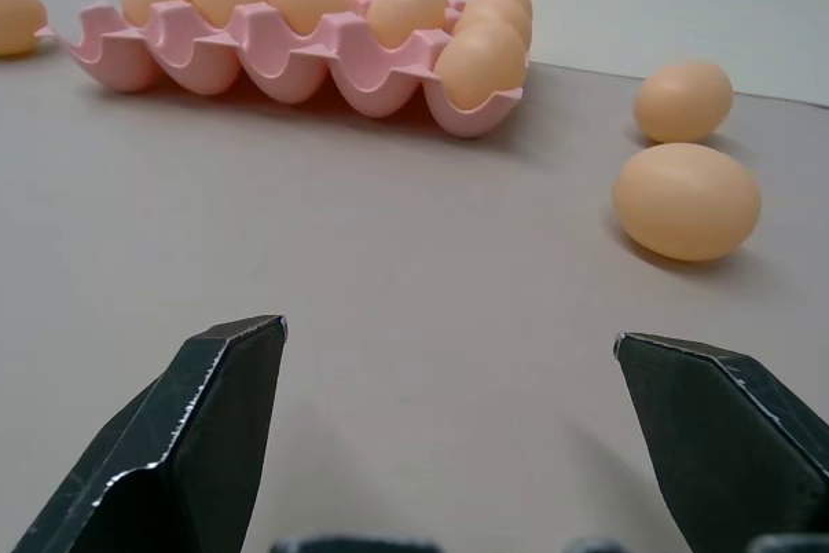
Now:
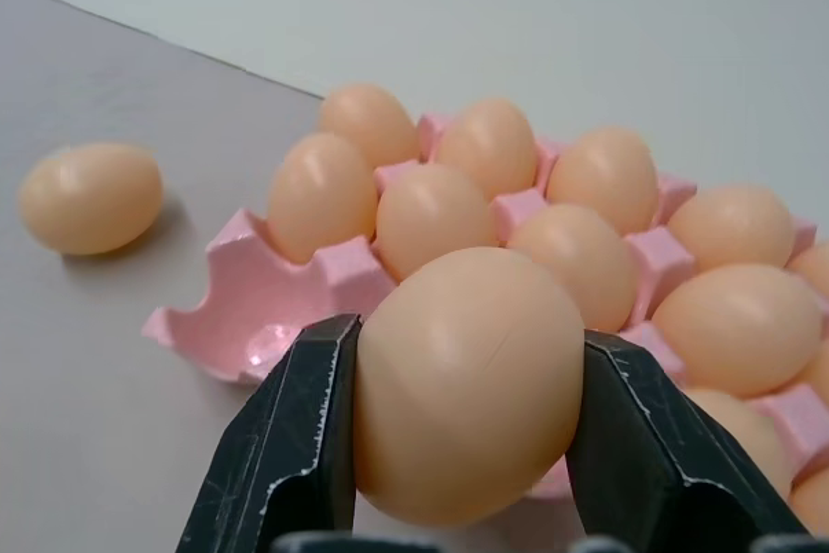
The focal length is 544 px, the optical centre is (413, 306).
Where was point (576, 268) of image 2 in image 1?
[283, 0]
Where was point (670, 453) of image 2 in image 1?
on the gripper
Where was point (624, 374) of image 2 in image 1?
on the gripper
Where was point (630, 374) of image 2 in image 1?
on the gripper
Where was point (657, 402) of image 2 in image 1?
on the gripper
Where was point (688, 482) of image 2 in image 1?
on the gripper
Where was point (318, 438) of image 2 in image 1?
on the gripper
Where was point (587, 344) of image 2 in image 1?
on the gripper
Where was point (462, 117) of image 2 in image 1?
out of view
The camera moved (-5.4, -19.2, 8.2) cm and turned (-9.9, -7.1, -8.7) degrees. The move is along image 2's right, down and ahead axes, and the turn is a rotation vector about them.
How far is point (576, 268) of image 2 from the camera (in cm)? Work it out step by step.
Same point in image 1: (283, 0)
Lens distortion: small
With the camera's turn undone = (283, 0) rotated by (9.9, 7.1, 8.7) degrees = (401, -145)
Shift in y = -145 - 268 = -413 px
Pixels from centre = -145 - 306 = -451 px
Depth = (focal length × move down - pixels from centre × move ahead) / shift = (544 × (-19.2) - (-451) × 8.2) / (-413) = (-10444.8 - (-3698.2)) / (-413) = -6746.6 / (-413) = 16.3 cm
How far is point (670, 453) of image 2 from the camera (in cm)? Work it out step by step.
Same point in image 1: it moves with the camera, so can't triangulate
Depth by eye ≈ 6.4 cm
